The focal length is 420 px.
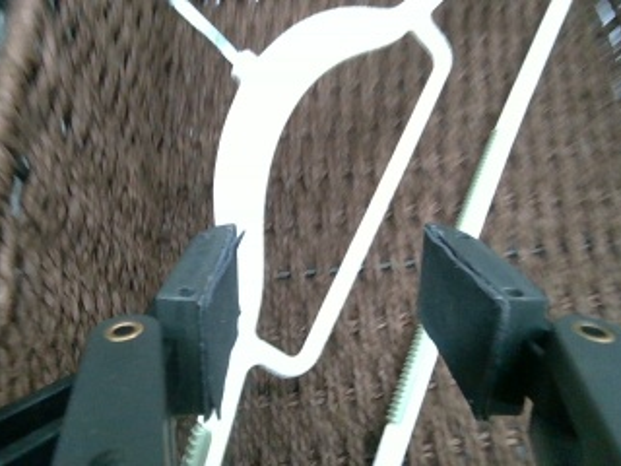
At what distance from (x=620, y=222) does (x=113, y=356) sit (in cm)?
23.5

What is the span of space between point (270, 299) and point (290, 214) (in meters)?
0.043

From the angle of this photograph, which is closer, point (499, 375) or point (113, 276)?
point (499, 375)

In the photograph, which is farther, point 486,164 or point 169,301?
point 486,164

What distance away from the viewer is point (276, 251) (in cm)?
19.8

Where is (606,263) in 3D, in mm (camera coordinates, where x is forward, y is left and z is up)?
(203, -137, -14)

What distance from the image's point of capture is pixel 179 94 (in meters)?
0.226

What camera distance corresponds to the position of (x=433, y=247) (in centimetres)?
9.5

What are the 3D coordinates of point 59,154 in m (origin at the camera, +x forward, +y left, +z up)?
(0.104, 0.065, 0.020)

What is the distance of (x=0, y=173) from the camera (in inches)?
3.25

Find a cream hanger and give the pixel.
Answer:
(247,156)

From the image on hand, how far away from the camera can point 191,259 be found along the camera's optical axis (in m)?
0.082

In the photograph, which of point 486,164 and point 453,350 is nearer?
point 453,350

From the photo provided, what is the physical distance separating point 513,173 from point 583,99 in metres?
0.064

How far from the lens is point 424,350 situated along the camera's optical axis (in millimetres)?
185

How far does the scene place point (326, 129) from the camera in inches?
8.80

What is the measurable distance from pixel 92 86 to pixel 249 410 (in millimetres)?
136

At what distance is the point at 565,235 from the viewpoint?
0.681ft
